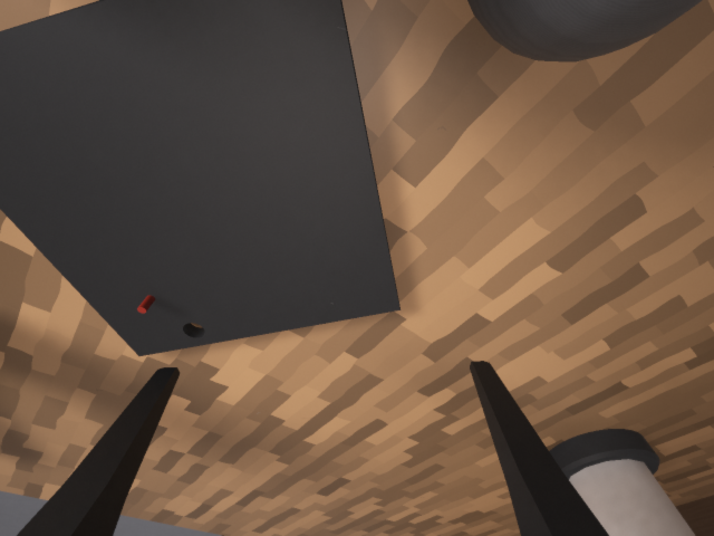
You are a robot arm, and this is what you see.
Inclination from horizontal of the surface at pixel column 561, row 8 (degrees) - 50°
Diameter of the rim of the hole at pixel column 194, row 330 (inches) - 0.5 inches
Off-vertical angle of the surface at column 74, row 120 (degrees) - 90°
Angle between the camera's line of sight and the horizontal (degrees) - 55°
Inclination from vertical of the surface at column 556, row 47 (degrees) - 22°
